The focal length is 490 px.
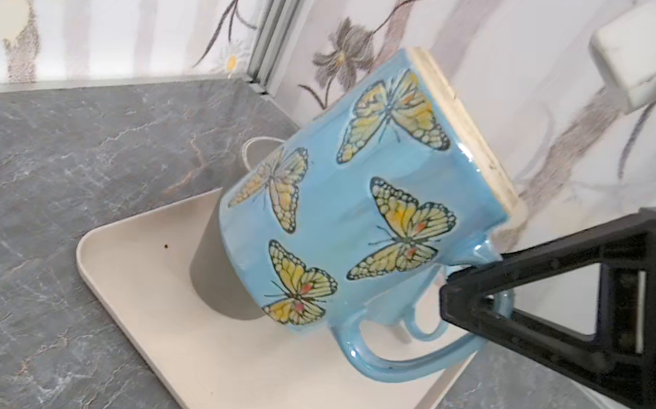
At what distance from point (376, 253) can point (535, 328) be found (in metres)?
0.073

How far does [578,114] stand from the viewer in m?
0.614

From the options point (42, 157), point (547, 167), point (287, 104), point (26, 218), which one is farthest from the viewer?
point (287, 104)

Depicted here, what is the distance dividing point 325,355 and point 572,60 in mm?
410

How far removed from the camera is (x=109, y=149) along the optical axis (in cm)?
47.0

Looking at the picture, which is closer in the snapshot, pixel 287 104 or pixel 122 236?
pixel 122 236

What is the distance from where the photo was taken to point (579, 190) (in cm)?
62.6

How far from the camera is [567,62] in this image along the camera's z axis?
612 mm

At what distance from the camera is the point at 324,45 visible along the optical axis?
0.768 metres

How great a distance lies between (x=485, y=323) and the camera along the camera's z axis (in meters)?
0.225

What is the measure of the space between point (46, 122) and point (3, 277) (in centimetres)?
20.0

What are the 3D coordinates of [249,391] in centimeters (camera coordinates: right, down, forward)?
(-5.7, 12.7, 34.0)

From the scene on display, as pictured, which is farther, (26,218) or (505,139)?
(505,139)

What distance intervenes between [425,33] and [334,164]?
0.506 m

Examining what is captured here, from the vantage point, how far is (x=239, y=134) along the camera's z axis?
0.613 m

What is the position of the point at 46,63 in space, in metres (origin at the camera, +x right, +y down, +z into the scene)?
(-0.321, -0.152, 0.529)

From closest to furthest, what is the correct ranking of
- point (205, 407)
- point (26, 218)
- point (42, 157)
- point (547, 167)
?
point (205, 407) < point (26, 218) < point (42, 157) < point (547, 167)

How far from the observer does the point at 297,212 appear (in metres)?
0.232

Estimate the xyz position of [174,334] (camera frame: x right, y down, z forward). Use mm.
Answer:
(-114, 90, 342)

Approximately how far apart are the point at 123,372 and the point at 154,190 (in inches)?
7.77

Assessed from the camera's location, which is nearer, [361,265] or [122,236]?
[361,265]

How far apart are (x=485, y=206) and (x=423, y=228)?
2.5 centimetres

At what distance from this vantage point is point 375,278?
23.3 cm
